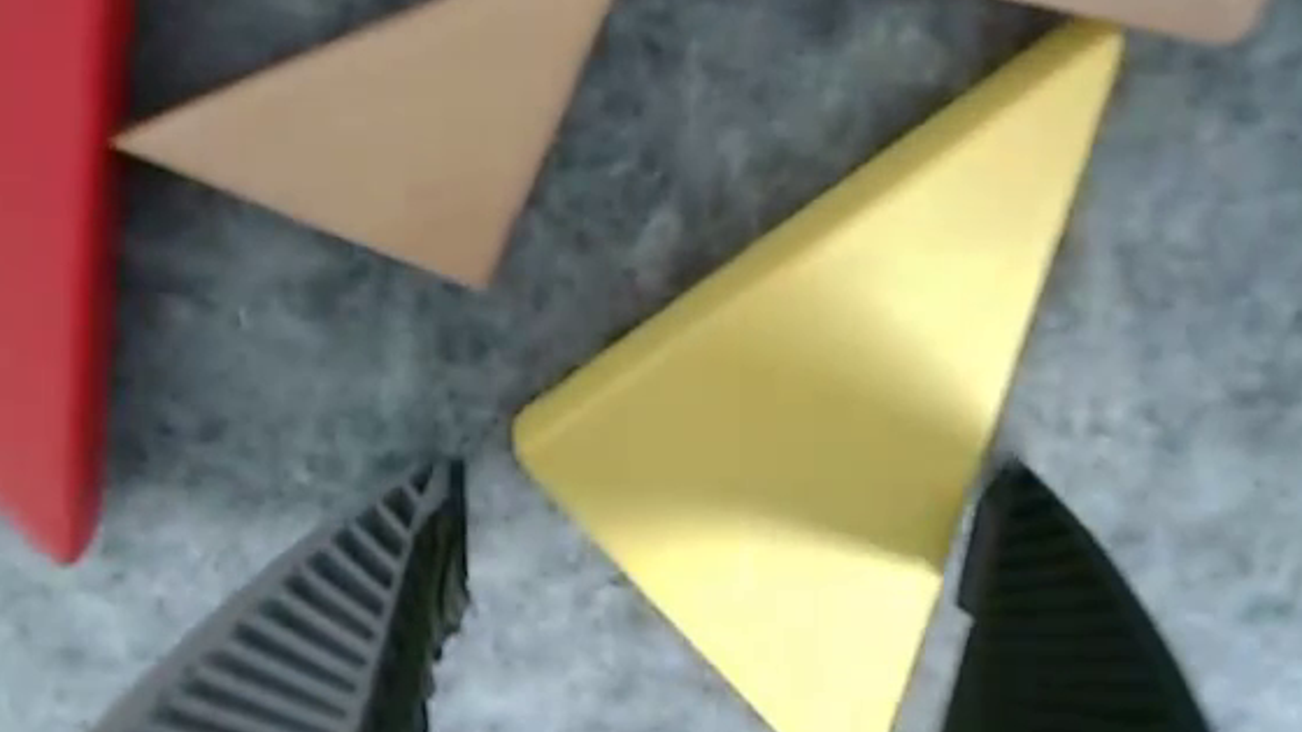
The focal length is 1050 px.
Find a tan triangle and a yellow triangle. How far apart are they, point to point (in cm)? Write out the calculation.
Tan triangle: pixel (396, 122), depth ≈ 9.7 cm
Yellow triangle: pixel (824, 400), depth ≈ 11.7 cm
Offset across the image ≈ 5.2 cm
Depth offset = 11.7 - 9.7 = 2.0 cm
Total distance = √(offset across the image² + depth offset²) = √(5.2² + 2.0²) = 5.6 cm
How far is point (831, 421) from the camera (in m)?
0.118
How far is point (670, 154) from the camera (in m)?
0.109
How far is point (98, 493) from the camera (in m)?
0.117
